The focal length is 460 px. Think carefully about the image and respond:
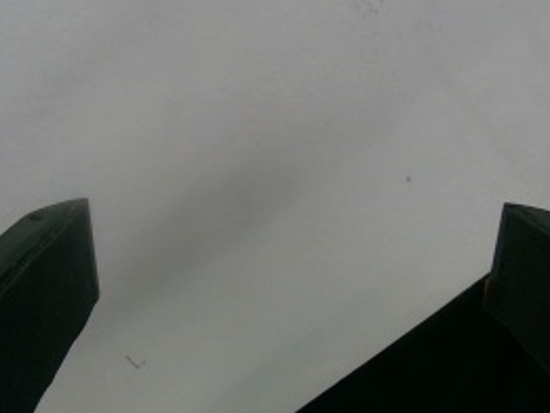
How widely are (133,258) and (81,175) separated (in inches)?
1.47

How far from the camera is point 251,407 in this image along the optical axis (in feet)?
0.65

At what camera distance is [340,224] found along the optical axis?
18.4 cm

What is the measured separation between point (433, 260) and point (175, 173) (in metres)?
0.11

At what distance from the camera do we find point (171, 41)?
160mm

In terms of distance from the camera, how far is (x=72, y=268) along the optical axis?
0.09 m

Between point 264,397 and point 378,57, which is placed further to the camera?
point 264,397

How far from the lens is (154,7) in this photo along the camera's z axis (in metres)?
0.16

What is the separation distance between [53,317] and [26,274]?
0.01m

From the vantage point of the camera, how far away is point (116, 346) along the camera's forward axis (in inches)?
7.20

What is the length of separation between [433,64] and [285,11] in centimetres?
5.9

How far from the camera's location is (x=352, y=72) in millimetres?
172

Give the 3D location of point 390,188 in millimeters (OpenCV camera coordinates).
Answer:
(45, -7, 183)

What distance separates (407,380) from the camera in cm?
20.4

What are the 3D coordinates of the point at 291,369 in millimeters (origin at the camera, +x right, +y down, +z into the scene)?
(7, 68, 195)

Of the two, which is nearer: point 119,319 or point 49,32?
point 49,32

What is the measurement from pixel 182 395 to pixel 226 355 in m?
0.03

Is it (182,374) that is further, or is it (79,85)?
(182,374)

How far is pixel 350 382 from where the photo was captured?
200 mm

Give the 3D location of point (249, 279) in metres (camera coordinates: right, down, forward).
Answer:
(-0.010, 0.029, 0.184)

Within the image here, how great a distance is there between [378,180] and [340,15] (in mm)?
64
